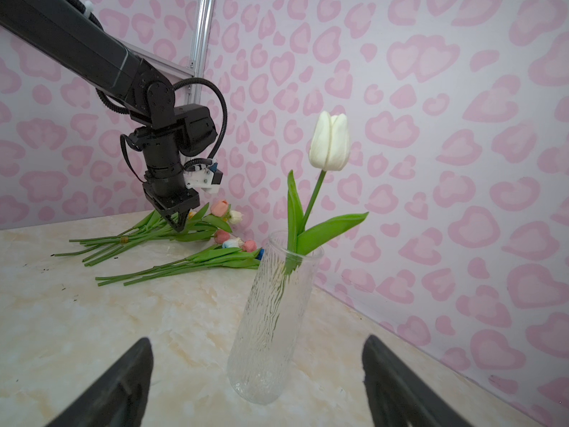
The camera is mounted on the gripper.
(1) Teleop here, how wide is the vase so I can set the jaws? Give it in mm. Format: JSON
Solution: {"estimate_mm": 70}
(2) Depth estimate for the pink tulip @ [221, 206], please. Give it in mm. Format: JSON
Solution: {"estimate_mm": 587}
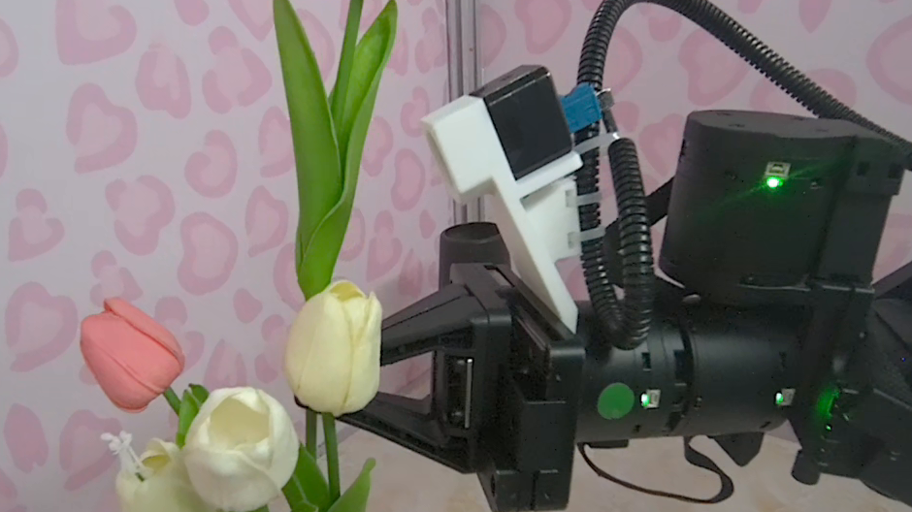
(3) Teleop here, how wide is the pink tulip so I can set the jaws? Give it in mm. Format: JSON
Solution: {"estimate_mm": 43}
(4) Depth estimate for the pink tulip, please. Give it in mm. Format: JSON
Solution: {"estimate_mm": 283}
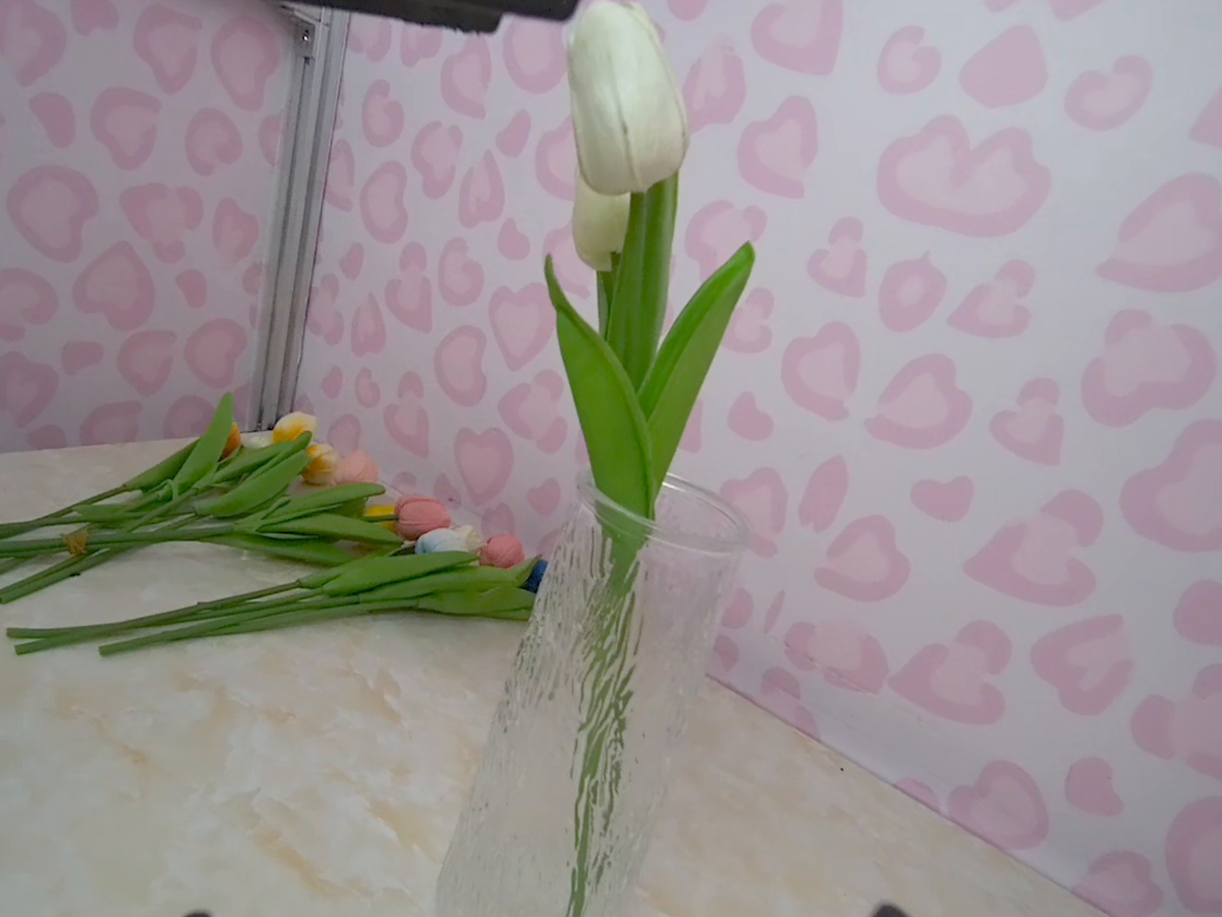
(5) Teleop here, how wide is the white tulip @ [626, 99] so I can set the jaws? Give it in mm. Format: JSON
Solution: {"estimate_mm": 29}
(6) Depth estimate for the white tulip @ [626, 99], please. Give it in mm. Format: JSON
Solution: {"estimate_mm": 195}
